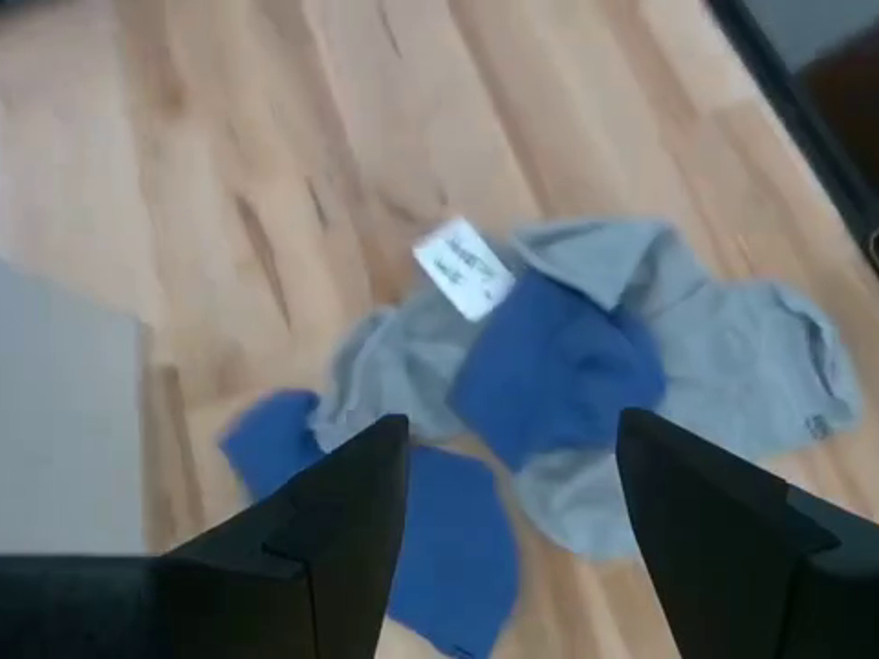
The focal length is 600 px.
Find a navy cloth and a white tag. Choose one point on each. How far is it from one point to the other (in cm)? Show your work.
Navy cloth: pixel (563, 367), depth ≈ 27.4 cm
White tag: pixel (460, 264), depth ≈ 30.9 cm
Gap in the image plane ≈ 7.0 cm
Depth gap = 30.9 − 27.4 = 3.5 cm
Distance = √(gap in the image plane² + depth gap²) = √(7.0² + 3.5²) = 7.8 cm
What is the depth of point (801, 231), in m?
0.31
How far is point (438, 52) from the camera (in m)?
0.38
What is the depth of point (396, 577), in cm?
27.8
